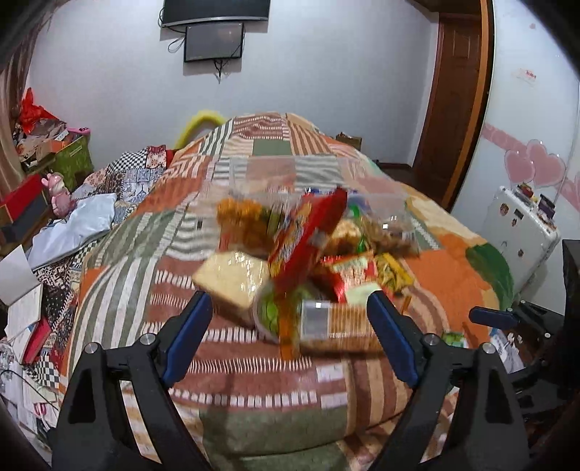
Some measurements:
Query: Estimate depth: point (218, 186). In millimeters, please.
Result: 453 millimeters.
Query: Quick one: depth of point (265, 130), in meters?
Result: 0.661 meters.
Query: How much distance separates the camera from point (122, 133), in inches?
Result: 46.4 inches.
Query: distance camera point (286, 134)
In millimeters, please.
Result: 661 millimeters.
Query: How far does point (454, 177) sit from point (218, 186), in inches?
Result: 55.9 inches.
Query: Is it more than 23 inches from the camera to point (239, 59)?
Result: Yes.
